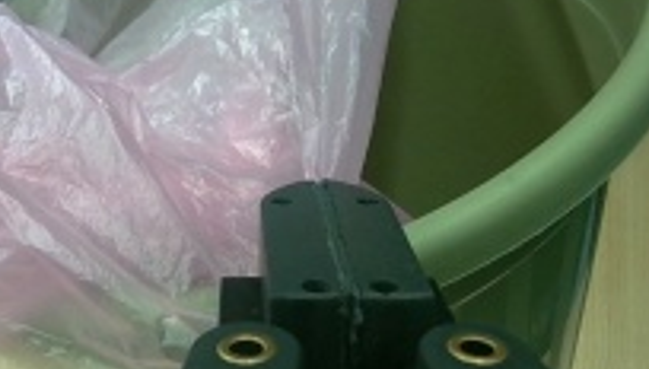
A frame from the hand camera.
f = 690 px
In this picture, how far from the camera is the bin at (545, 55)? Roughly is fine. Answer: 239 millimeters
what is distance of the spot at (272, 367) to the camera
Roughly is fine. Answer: 71 millimeters
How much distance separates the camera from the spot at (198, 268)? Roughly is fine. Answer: 148 millimeters
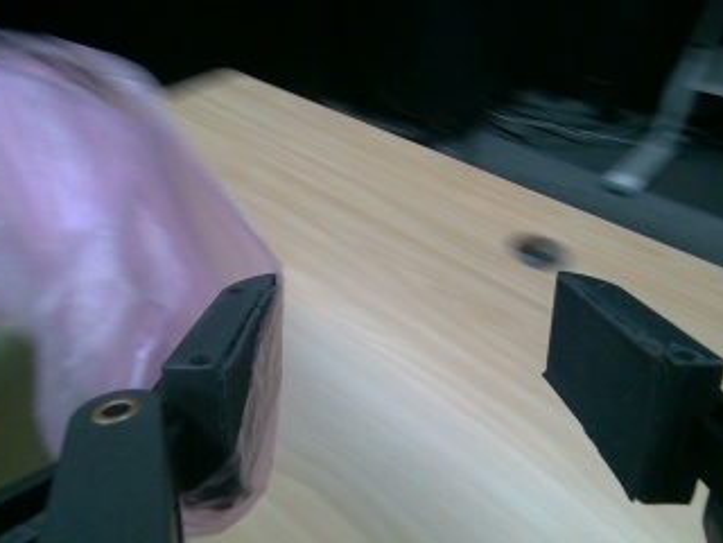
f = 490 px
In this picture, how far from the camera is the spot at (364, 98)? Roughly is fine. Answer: 1801 millimeters
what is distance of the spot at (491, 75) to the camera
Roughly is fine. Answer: 1838 millimeters
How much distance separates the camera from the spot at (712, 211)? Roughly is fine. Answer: 1544 millimeters
